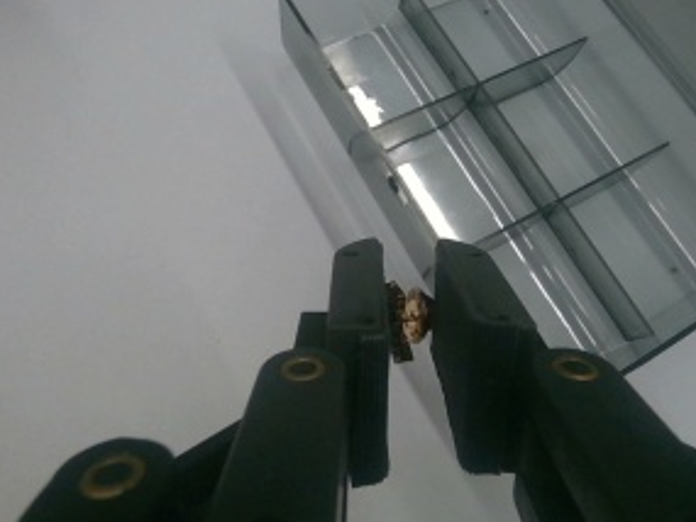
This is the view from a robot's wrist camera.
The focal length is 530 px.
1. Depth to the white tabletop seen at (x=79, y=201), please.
The white tabletop seen at (x=79, y=201) sits about 210 mm away.
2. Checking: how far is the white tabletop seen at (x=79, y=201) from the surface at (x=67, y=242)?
18 mm
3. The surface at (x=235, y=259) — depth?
Depth: 210 mm.
